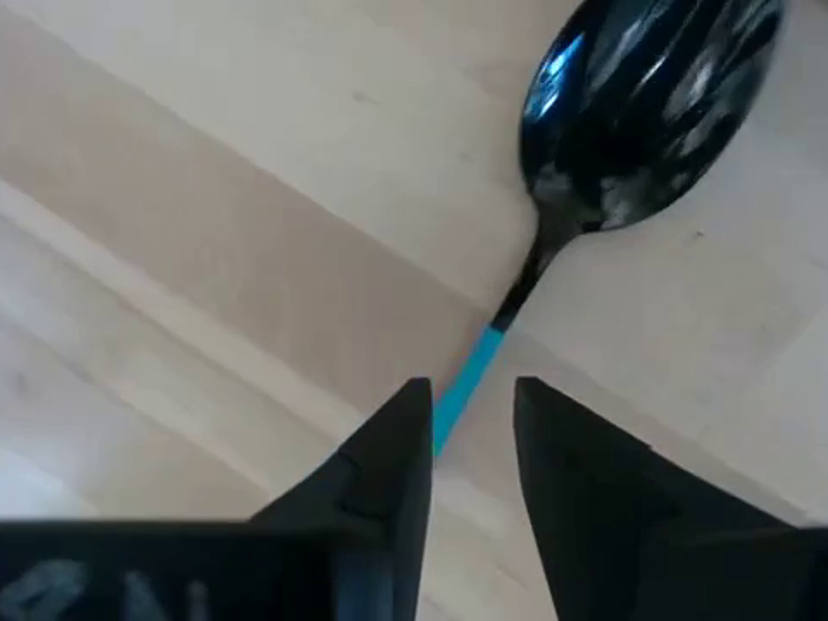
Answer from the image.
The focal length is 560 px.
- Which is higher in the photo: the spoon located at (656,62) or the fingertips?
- The spoon located at (656,62) is higher in the photo.
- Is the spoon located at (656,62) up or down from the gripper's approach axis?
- Move the gripper up.
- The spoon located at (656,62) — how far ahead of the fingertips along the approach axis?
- Estimated 0.023m.
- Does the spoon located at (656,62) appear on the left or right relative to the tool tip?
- That's right.
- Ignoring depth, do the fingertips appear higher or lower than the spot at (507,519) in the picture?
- In the picture, the fingertips appear higher than the spot at (507,519).
